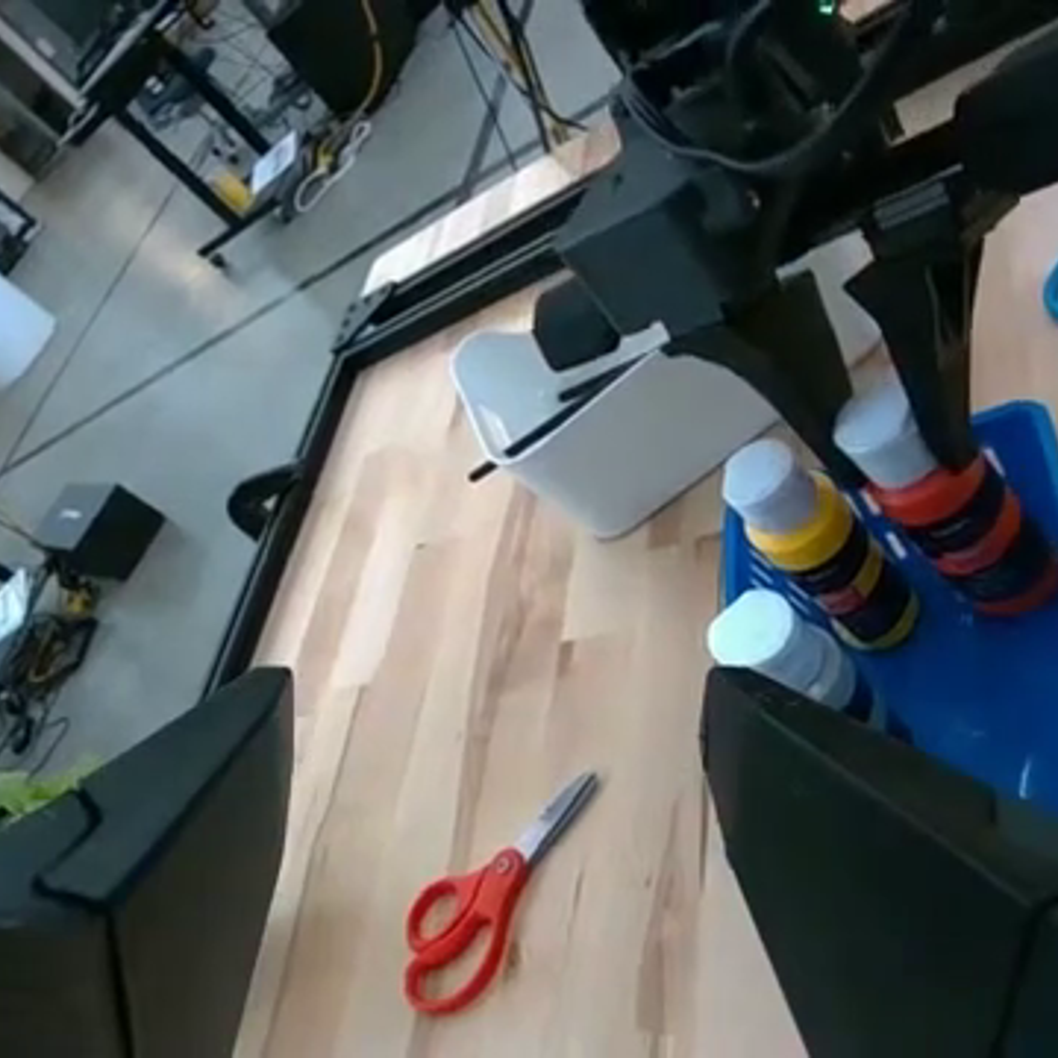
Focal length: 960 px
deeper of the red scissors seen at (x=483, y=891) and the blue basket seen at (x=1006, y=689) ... The red scissors
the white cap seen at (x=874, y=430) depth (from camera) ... 29 centimetres
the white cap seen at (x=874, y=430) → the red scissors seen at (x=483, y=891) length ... 25 centimetres
